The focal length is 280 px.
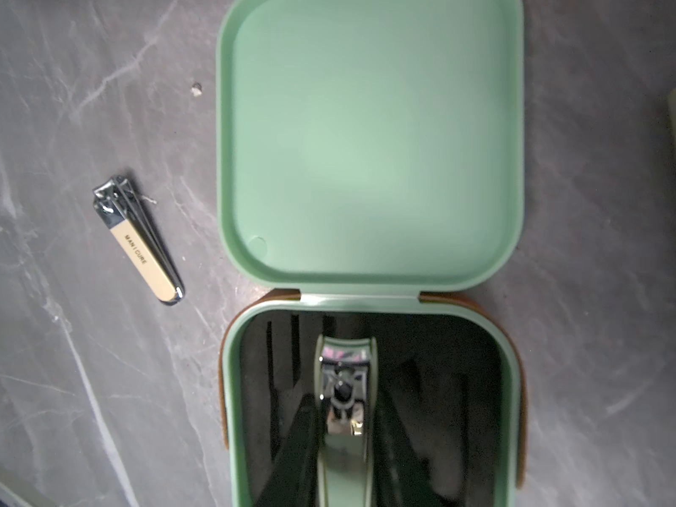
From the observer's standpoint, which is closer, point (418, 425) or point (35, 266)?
point (418, 425)

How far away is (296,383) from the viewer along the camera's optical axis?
113 mm

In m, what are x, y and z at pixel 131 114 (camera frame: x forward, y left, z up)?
(0.121, 0.091, 0.057)

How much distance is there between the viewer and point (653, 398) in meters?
0.110

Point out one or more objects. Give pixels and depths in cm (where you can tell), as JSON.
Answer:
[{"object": "beige clipper", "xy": [141, 248], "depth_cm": 12.2}, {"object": "green clipper", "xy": [344, 377]}]

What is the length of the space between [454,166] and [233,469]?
0.487 ft

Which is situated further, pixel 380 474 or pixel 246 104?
pixel 246 104

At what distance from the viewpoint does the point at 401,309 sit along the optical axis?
0.322 ft

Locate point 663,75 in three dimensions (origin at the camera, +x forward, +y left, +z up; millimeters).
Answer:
(97, -107, 55)

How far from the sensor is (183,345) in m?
0.132

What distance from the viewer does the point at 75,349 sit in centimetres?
14.1

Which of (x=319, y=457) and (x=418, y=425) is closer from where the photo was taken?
(x=319, y=457)

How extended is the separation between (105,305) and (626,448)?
230 millimetres

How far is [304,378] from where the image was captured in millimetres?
112

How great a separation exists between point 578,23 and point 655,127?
42 mm

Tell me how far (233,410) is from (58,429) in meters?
0.117

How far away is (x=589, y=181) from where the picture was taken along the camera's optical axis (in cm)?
10.3

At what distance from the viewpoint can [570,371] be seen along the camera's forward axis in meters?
0.112
